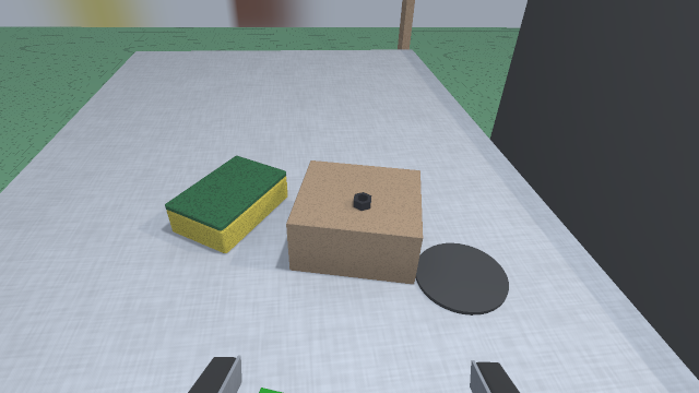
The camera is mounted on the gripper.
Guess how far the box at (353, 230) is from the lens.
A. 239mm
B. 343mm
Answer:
B
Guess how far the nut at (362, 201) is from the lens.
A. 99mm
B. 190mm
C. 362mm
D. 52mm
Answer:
C
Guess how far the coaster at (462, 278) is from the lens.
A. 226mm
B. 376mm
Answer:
B
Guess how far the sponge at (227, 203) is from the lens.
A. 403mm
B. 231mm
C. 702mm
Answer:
A
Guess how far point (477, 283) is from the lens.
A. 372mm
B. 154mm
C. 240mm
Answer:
A
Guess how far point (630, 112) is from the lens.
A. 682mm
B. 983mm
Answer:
A
